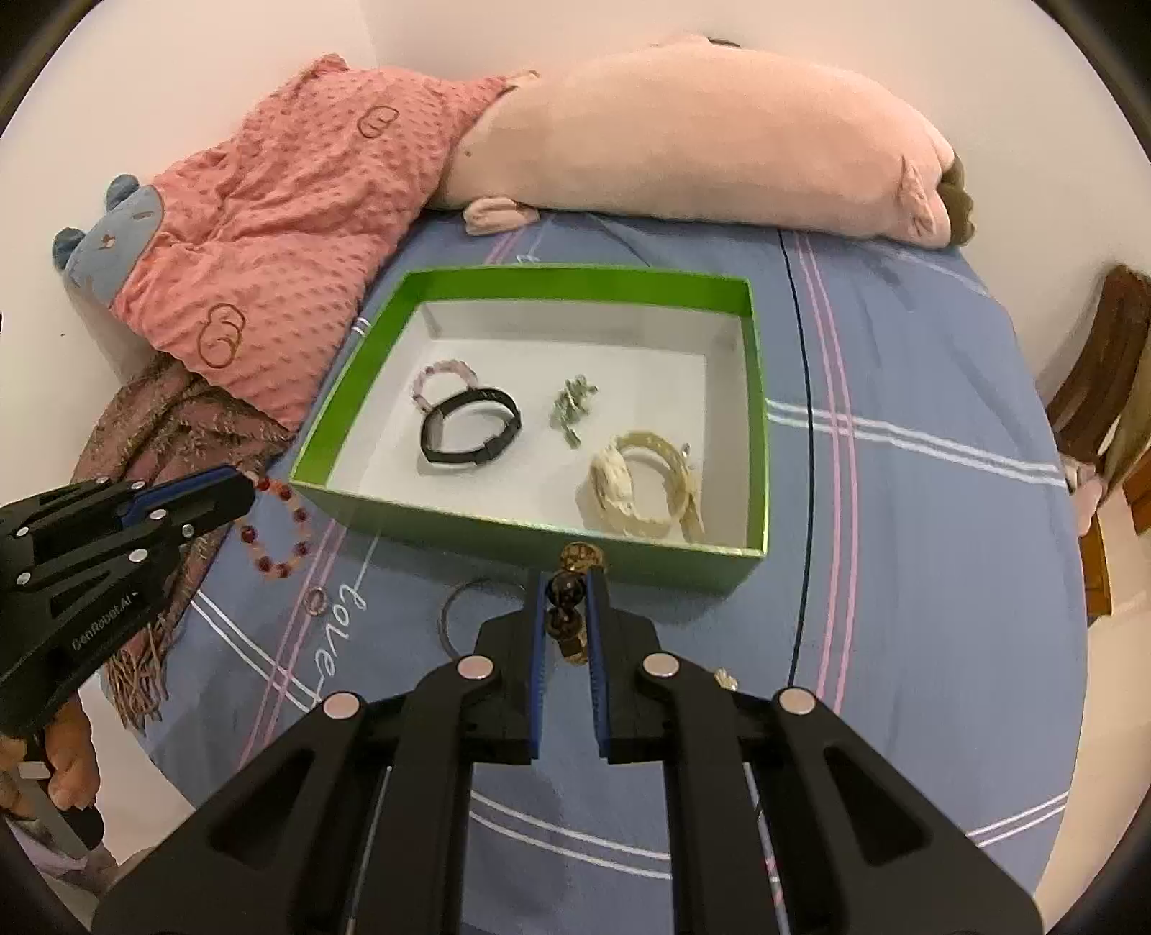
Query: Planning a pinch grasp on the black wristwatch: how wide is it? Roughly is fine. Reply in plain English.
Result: The black wristwatch: about 7 centimeters.
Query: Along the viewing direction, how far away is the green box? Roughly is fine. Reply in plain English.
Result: Roughly 36 centimeters.
